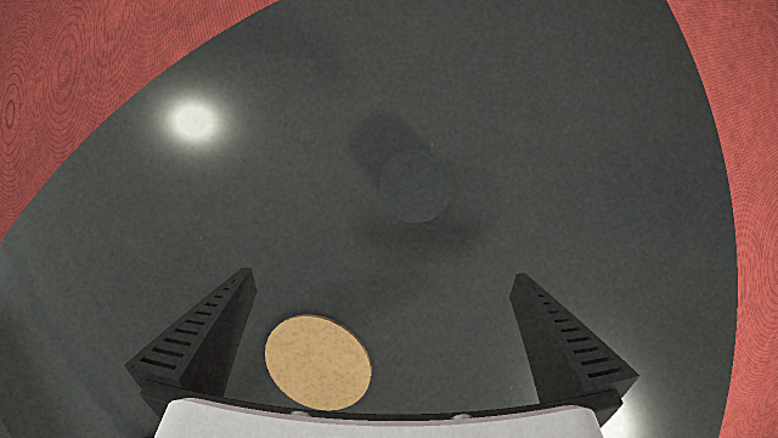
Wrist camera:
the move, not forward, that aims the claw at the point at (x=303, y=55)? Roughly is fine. 62mm to the left; 80mm up
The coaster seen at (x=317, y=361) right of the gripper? no
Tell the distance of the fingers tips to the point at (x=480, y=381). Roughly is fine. 170mm
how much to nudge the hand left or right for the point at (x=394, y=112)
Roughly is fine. 6mm to the right
